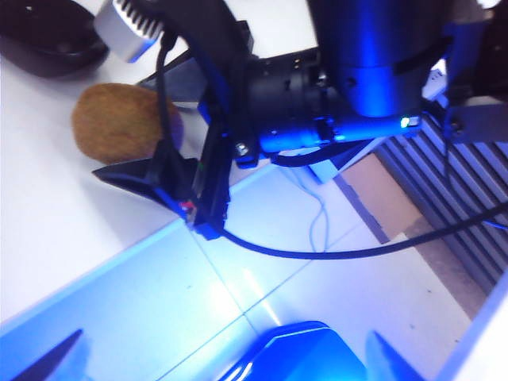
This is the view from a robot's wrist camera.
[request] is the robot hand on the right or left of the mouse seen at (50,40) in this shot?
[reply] Right.
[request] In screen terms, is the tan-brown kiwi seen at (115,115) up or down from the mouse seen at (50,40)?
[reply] Down.
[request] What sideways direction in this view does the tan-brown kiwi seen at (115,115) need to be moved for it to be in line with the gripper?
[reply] Right.
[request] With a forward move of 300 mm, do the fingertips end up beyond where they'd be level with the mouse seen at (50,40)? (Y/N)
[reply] Y.
